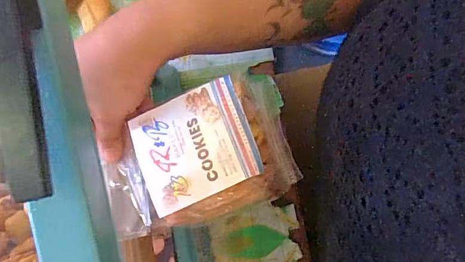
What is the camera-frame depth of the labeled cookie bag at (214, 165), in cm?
25.9
